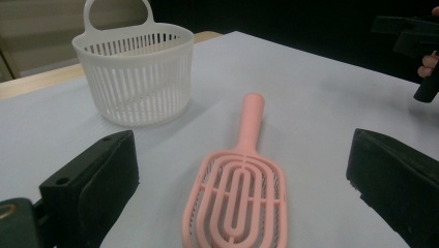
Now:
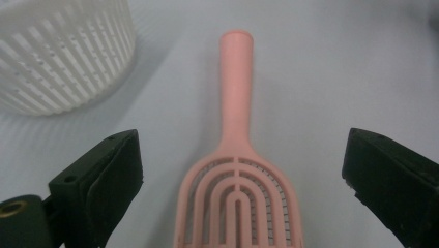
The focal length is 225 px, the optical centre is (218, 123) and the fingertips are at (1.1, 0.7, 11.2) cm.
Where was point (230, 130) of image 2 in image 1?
[243, 141]
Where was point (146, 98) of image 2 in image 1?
[187, 129]
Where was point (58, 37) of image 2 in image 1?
[147, 94]
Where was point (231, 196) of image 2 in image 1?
[238, 170]
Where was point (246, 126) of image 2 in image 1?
[255, 142]
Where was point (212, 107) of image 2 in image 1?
[233, 139]
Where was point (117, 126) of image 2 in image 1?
[163, 141]
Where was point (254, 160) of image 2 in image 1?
[258, 158]
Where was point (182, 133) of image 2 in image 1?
[209, 149]
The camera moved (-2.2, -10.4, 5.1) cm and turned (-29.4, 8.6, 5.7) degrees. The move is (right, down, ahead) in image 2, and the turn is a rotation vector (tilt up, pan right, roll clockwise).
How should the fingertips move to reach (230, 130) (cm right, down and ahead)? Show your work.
Same point in image 1: (243, 141)
Lens distortion: small
Corrected for the turn = (243, 141) rotated by (29.4, -8.6, -5.7) degrees = (205, 18)
Parallax in y = 18 - 130 = -112 px
Pixels from centre = 18 - 123 = -105 px
Depth = (focal length × move down - pixels from centre × move ahead) / parallax = (225 × (-10.4) - (-105) × 5.1) / (-112) = (-2340 - (-535.5)) / (-112) = -1804.5 / (-112) = 16.1 cm
Right of the camera = (x - centre x) × depth / focal length = (230 - 218) × 16.1 / 225 = 0.9 cm
Down from the camera = (y - centre y) × depth / focal length = (130 - 123) × 16.1 / 225 = 0.5 cm
Offset = (right, down, depth) - fingertips = (0.9, 0.5, 16.1) - (1.1, 0.7, 11.2) = (-0.2, -0.2, 4.9) cm
Between the fingers? no
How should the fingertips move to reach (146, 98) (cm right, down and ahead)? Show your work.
Same point in image 1: (187, 129)
Lens distortion: small
Corrected for the turn = (187, 129) rotated by (29.4, -8.6, -5.7) degrees = (139, 8)
Parallax in y = 8 - 98 = -90 px
Pixels from centre = 8 - 123 = -115 px
Depth = (focal length × move down - pixels from centre × move ahead) / parallax = (225 × (-10.4) - (-115) × 5.1) / (-90) = (-2340 - (-586.5)) / (-90) = -1753.5 / (-90) = 19.5 cm
Right of the camera = (x - centre x) × depth / focal length = (146 - 218) × 19.5 / 225 = -6.2 cm
Down from the camera = (y - centre y) × depth / focal length = (98 - 123) × 19.5 / 225 = -2.2 cm
Offset = (right, down, depth) - fingertips = (-6.2, -2.2, 19.5) - (1.1, 0.7, 11.2) = (-7.3, -2.9, 8.3) cm
Between the fingers? no
